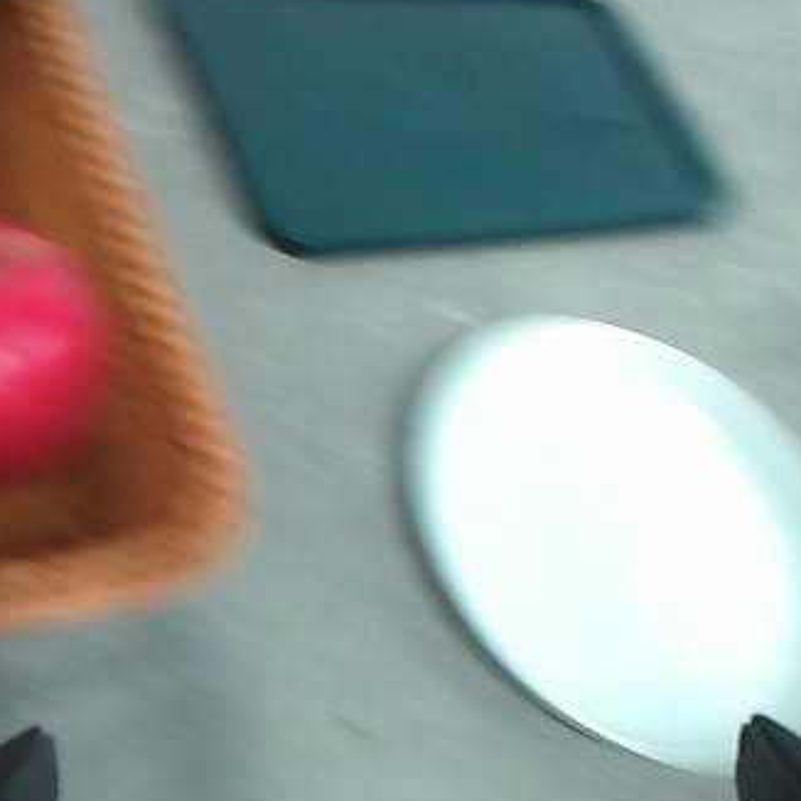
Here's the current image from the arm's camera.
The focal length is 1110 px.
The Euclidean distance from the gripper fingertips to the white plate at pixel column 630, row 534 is 13 inches.
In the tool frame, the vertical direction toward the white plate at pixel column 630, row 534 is down.
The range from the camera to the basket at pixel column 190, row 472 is 12 inches.
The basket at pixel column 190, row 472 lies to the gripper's left.
